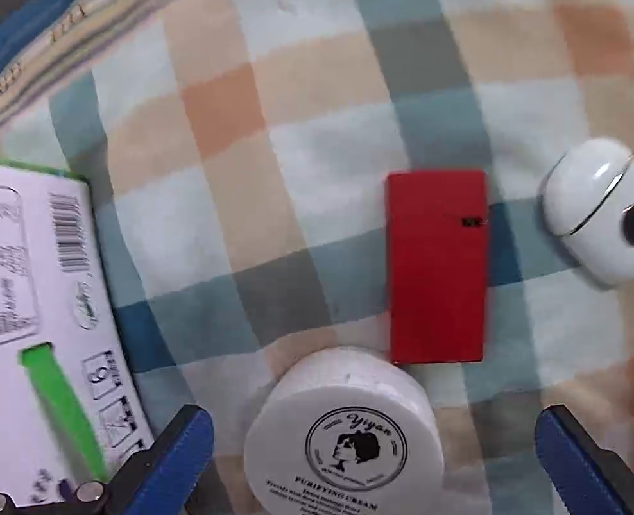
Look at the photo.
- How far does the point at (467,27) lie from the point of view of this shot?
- 10.6 cm
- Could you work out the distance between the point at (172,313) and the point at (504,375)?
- 11.8 cm
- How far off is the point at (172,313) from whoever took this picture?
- 13.4 cm
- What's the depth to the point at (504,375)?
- 11.8 cm
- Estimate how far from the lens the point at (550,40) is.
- 10.0 cm
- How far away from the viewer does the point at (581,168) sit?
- 10.1 cm
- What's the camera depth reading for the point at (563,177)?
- 10.5 cm
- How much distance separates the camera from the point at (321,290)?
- 12.5 cm
